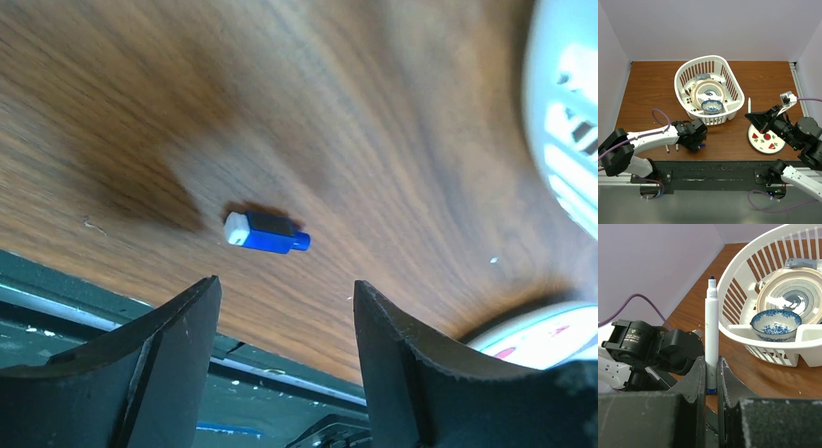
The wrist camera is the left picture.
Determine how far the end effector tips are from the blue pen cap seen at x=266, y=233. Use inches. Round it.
Roughly 1 inch.
